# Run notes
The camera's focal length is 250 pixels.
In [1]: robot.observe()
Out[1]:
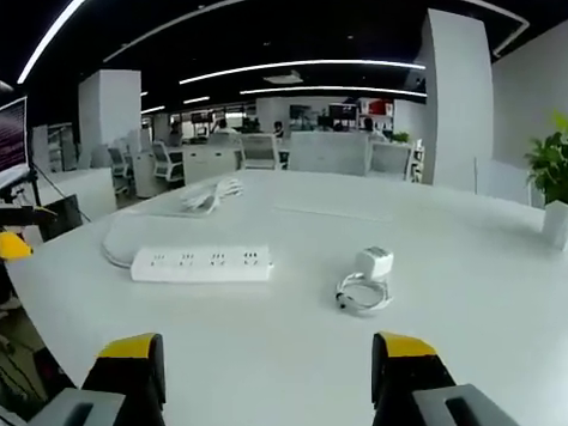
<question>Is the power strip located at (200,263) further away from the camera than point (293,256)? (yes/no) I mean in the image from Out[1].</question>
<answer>no</answer>
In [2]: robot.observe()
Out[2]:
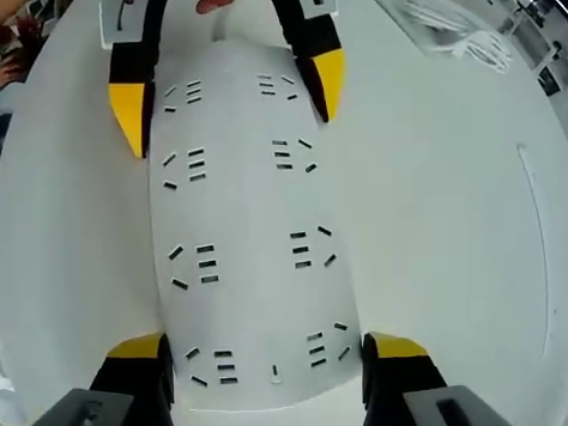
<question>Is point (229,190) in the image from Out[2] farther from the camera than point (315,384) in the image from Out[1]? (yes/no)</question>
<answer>no</answer>
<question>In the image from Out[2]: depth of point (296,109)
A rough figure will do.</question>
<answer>about 5 inches</answer>
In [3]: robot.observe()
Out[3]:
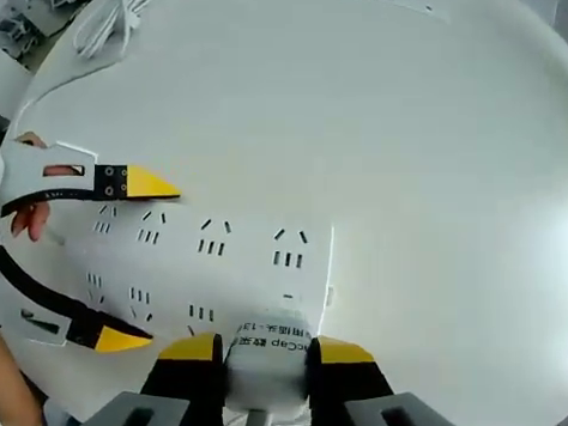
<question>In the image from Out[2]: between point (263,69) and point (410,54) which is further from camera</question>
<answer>point (410,54)</answer>
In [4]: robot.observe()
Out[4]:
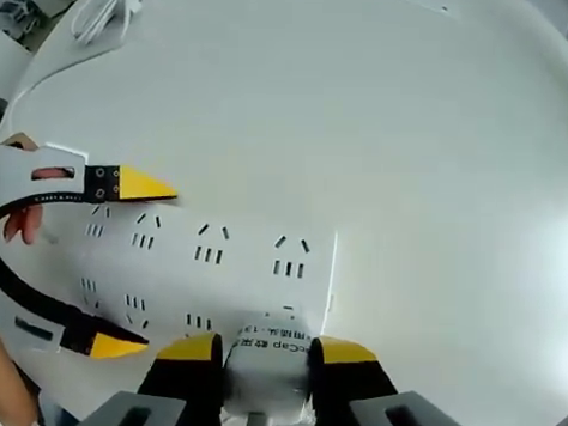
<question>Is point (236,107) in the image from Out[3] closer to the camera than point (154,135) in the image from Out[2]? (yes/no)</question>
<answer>no</answer>
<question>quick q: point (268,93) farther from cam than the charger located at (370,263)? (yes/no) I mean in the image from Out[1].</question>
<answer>yes</answer>
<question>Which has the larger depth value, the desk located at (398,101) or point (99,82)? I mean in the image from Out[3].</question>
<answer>point (99,82)</answer>
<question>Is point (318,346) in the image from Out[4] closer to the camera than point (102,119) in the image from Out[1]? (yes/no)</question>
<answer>yes</answer>
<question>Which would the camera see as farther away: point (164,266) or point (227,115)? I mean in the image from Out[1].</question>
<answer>point (227,115)</answer>
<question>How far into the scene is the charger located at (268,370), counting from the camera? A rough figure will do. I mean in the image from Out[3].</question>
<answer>about 3 inches</answer>
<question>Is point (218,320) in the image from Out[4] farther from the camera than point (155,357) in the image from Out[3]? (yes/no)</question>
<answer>no</answer>
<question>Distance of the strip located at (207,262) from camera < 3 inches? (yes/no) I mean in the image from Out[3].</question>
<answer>no</answer>
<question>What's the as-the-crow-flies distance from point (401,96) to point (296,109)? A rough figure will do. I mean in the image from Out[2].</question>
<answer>about 5 inches</answer>
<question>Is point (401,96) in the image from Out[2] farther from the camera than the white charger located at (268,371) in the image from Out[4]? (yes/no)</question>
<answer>yes</answer>
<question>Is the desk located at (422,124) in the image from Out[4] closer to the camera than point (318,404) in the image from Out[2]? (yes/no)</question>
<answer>no</answer>
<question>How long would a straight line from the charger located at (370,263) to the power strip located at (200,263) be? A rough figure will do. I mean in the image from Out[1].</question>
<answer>about 9 inches</answer>
